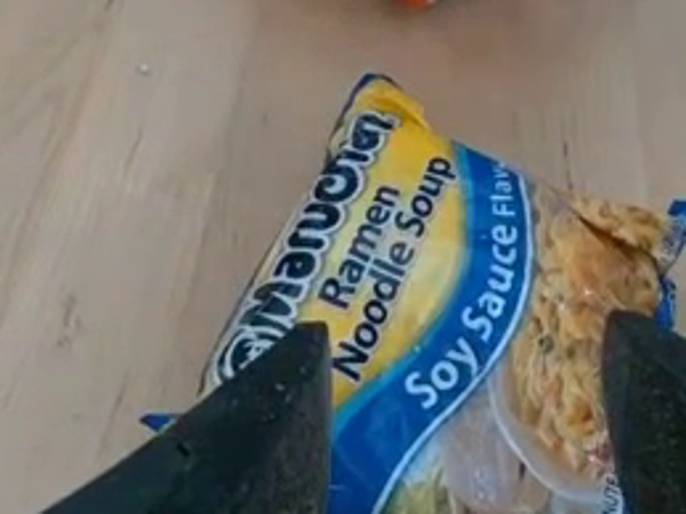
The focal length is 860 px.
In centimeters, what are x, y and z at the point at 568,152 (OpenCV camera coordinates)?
(7.7, -3.6, 28.8)

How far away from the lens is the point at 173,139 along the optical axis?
276 millimetres

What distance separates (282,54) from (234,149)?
0.046 meters

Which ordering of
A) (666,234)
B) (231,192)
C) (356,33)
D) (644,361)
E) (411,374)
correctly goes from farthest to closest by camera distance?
(356,33)
(231,192)
(666,234)
(411,374)
(644,361)

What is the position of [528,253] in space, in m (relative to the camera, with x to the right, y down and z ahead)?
(0.049, -0.001, 0.224)

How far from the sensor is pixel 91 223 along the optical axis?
25.6cm

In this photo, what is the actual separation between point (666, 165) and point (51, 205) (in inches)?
7.86

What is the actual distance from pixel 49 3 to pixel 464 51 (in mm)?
148

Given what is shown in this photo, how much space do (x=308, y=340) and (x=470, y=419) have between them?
0.115 m

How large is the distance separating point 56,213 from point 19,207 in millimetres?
11

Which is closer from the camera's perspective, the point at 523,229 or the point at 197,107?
the point at 523,229

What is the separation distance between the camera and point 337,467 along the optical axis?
0.195m

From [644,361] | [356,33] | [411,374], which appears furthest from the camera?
[356,33]

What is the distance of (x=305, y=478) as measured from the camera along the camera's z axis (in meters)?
0.085

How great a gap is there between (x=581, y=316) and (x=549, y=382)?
0.070ft

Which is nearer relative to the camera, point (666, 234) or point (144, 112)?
point (666, 234)

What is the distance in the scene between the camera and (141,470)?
68mm

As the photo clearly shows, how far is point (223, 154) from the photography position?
0.274 m

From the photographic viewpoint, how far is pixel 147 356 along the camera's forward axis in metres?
0.236

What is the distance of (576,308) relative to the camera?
221mm

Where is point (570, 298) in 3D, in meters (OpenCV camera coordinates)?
(0.059, 0.010, 0.222)

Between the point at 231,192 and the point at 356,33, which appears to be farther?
the point at 356,33

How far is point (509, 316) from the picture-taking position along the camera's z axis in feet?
0.709
